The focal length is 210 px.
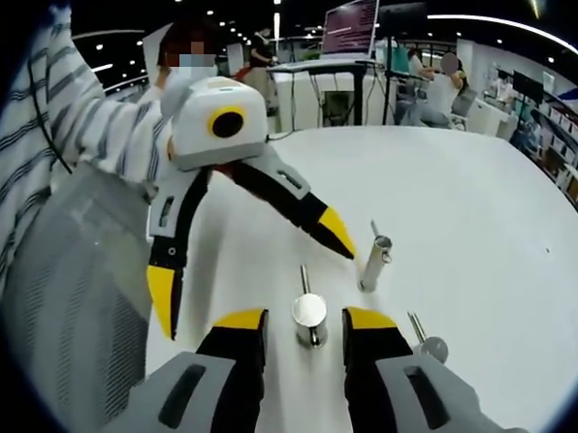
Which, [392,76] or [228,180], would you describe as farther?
[392,76]

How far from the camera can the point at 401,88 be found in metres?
1.75

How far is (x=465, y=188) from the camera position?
0.25 m

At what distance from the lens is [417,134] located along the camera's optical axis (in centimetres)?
42.9

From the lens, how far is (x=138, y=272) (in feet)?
0.63

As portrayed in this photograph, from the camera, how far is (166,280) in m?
0.11

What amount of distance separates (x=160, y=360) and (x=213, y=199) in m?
0.23

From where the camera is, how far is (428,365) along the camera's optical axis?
0.140ft

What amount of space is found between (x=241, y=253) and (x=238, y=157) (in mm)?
102

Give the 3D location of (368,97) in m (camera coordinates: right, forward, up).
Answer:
(0.682, 1.495, 1.057)

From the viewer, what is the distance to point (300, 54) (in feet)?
12.25

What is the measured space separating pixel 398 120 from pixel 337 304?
2.08m

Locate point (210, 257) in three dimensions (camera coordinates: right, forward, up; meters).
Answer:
(-0.087, 0.213, -0.045)

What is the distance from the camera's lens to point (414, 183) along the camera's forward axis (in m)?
0.27

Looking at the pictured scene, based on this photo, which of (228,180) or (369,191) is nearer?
(369,191)

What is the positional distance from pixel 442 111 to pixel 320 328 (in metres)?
2.35

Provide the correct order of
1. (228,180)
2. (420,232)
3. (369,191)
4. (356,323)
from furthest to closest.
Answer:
1. (228,180)
2. (369,191)
3. (420,232)
4. (356,323)
